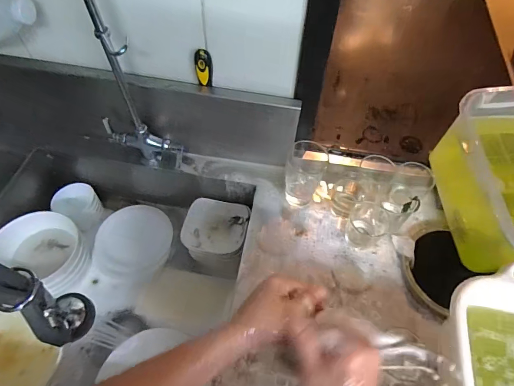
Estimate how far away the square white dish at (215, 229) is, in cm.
85.8
